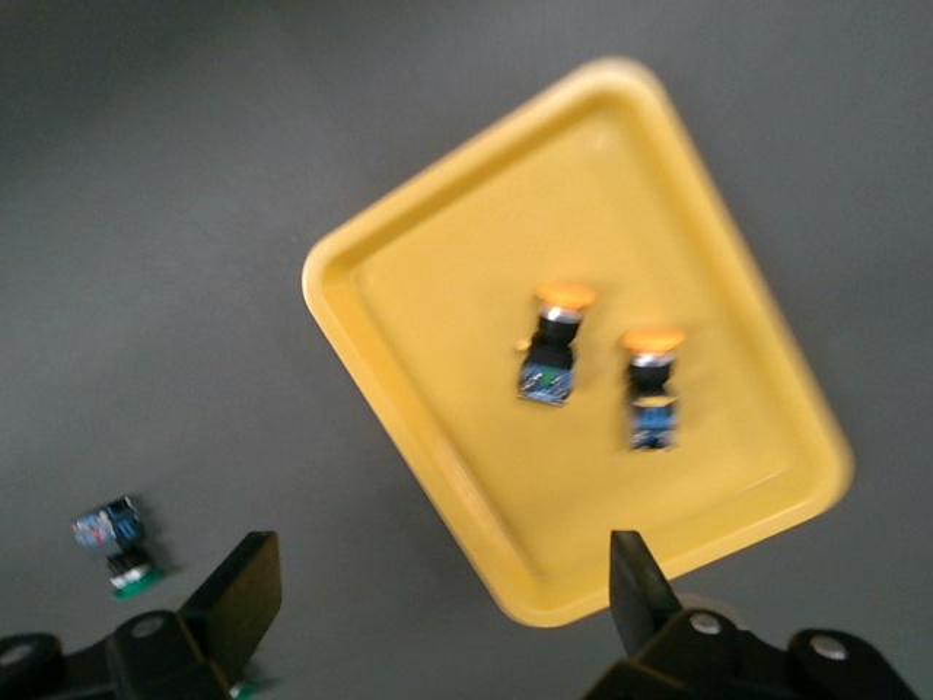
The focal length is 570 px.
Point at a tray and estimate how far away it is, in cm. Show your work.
Position in the image: (436, 352)
Edges: (459, 147), (683, 573)
Apparent span = √((683 - 459)² + (573 - 147)²) = 481 px
Physical span ≈ 33.2 cm
Depth = focal length × physical span / apparent span = 570 × 33.2 / 481 = 39.3 cm
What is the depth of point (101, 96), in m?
0.410
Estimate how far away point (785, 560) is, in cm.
42.7
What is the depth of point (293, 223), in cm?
41.4
